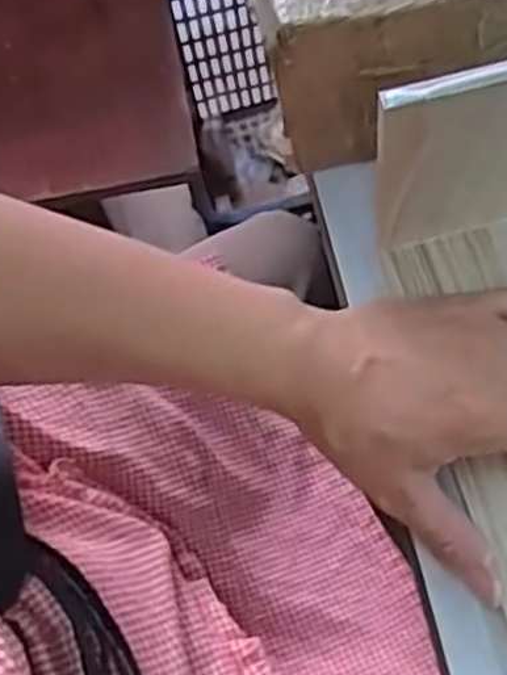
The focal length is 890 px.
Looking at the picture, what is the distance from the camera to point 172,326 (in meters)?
0.362

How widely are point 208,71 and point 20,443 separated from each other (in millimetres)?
897

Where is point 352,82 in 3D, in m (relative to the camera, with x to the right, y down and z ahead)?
(0.046, -0.118, 0.415)

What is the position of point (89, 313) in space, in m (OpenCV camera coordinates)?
(-0.063, -0.009, 0.355)

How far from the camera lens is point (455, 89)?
0.342 metres

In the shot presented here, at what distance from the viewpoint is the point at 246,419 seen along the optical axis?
0.587 metres

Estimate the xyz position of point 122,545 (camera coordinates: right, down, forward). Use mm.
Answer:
(-66, 106, 456)

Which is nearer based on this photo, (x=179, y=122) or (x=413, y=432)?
(x=413, y=432)

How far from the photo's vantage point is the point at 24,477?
0.453m

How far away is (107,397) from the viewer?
0.525 m

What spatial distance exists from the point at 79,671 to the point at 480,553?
0.170 meters

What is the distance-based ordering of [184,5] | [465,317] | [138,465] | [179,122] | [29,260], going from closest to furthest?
[29,260] → [465,317] → [138,465] → [179,122] → [184,5]

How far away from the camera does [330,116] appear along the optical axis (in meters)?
0.436

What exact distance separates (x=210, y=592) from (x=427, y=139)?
0.967 ft

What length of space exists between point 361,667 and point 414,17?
0.371 meters

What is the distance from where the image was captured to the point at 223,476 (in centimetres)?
56.2

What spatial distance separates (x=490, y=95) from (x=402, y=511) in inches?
6.90

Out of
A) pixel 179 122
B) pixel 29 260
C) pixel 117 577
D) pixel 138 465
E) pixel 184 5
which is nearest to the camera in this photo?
pixel 29 260

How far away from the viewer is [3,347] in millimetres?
356

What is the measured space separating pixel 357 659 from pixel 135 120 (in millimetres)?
487

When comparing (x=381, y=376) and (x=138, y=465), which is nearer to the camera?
(x=381, y=376)

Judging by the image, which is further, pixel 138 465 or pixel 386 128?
pixel 138 465

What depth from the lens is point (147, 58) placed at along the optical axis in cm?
80.9
